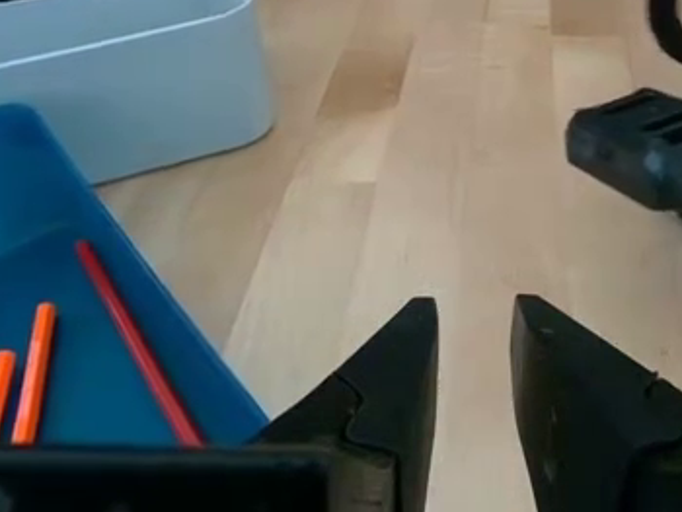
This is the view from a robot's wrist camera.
[INFO] offset from gripper axis to the white bin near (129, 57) (centimetres; use signs: + is left and down): [14.6, -2.6]
[INFO] sensor-to-white bin distance (centimetres): 29.4
[INFO] the orange pencil near (43, 326) side relative to gripper (left/right): left
[INFO] lens-to-orange pencil near (43, 326) distance (centimetres): 26.2
